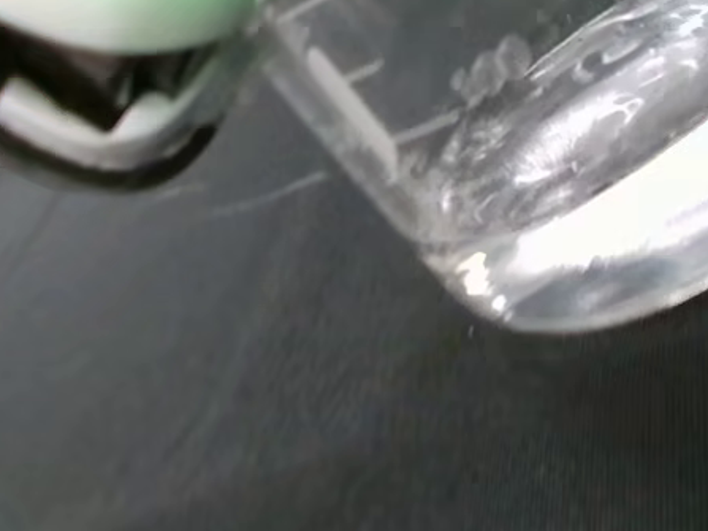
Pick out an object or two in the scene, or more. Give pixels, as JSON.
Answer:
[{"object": "beaker", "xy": [597, 132]}]

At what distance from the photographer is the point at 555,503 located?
0.118 metres

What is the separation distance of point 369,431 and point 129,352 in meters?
0.121

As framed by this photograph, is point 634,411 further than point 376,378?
No

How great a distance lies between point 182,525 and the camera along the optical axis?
179 millimetres

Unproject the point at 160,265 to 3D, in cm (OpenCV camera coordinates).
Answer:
(-5.7, 0.0, 28.7)

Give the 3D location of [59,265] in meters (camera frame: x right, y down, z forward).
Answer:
(-0.113, 0.000, 0.375)

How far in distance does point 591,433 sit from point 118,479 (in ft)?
0.412

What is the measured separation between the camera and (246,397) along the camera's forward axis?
195 millimetres

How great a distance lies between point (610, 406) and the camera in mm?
122

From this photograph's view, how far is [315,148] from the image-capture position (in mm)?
256

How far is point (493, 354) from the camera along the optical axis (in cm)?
14.6

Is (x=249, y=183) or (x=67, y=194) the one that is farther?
(x=67, y=194)

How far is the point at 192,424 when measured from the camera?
0.204 m

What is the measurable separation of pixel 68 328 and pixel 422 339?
18.3 cm

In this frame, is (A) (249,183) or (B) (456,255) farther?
(A) (249,183)

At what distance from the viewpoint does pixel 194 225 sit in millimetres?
289

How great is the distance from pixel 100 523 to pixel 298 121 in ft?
0.422
